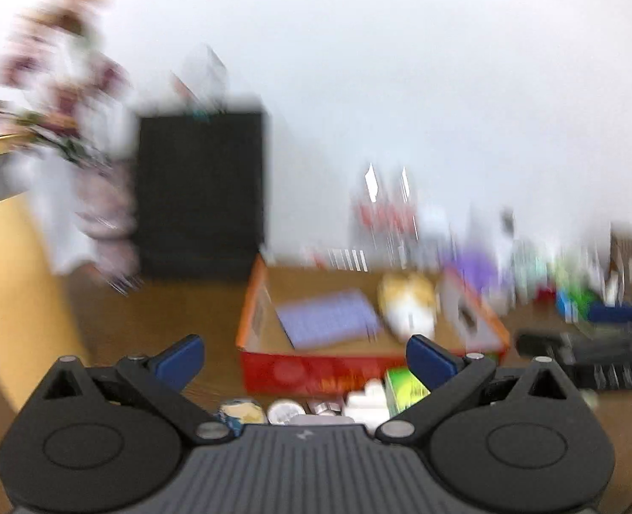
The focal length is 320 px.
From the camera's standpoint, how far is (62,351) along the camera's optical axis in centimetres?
25.9

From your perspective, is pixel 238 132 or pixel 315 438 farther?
pixel 238 132

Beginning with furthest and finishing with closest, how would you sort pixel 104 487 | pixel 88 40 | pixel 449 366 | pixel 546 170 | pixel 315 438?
1. pixel 546 170
2. pixel 88 40
3. pixel 449 366
4. pixel 315 438
5. pixel 104 487

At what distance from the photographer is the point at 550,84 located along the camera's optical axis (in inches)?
20.83

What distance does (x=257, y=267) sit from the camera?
1.590 ft

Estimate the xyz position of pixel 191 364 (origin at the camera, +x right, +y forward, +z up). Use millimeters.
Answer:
(-52, 122, -45)

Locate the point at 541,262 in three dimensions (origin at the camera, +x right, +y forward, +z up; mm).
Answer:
(500, 575, -12)

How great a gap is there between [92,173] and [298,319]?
1.483 feet

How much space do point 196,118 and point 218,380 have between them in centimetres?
40.2

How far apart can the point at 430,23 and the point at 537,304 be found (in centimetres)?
62.5

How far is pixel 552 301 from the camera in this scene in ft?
1.802

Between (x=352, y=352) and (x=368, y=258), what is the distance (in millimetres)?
272

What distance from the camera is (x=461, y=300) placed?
18.45 inches

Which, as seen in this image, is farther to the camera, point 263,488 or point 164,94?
point 164,94

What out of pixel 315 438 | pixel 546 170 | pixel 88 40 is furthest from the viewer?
pixel 546 170

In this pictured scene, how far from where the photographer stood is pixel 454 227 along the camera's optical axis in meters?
0.678

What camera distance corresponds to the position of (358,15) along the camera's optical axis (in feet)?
1.586

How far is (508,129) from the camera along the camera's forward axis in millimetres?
583

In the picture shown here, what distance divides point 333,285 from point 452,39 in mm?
560

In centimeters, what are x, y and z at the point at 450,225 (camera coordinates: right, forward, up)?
(30.5, 67.6, 7.2)

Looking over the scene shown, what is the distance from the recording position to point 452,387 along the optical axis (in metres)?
0.076

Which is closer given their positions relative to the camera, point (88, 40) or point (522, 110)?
point (88, 40)

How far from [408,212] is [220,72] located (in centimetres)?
45.8
